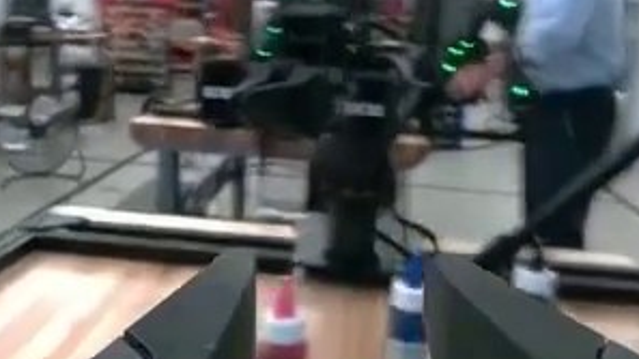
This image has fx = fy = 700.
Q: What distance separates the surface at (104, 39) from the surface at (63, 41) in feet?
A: Around 0.9 feet
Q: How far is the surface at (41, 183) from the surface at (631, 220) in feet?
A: Around 11.4 feet
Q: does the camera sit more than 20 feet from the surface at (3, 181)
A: No
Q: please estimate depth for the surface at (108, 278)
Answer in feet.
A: Around 2.4 feet
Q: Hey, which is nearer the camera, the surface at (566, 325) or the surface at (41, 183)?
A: The surface at (566, 325)
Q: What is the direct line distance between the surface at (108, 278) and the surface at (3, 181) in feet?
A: Around 13.5 feet
